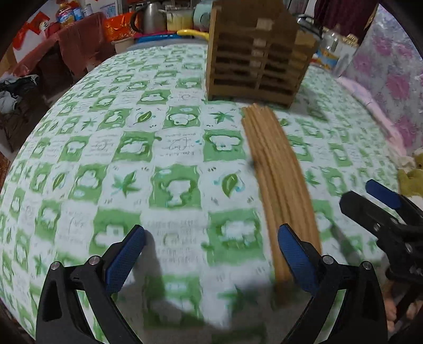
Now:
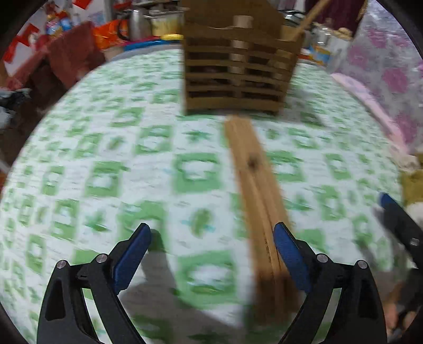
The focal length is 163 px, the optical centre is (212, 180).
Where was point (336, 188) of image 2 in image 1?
[339, 171]
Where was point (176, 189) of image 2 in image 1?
[207, 157]
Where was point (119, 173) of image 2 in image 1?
[151, 141]
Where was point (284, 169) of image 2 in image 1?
[296, 150]
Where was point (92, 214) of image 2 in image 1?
[121, 176]
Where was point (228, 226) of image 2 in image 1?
[253, 189]
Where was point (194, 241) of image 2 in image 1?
[224, 200]
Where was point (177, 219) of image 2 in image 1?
[208, 181]
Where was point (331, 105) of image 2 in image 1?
[335, 104]
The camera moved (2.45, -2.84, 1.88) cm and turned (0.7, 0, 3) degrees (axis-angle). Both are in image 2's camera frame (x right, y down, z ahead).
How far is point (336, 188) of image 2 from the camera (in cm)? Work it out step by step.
In image 1: (339, 171)
Lens distortion: too large to triangulate
Depth by eye ≈ 15.3 cm
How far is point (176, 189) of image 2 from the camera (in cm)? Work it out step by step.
In image 1: (207, 157)
Lens distortion: small
Corrected for the turn = (207, 157) rotated by (-0.7, 0, -3) degrees = (206, 159)
Shift in x = 206 − 176 = 30 px
Pixels from centre = 206 − 212 = -6 px
Depth = (focal length × move right − pixels from centre × move ahead) ÷ shift = (163 × 2.45 − (-6) × 1.88) ÷ 30 = (399.35 − (-11.28)) ÷ 30 = 410.63 ÷ 30 = 13.7 cm
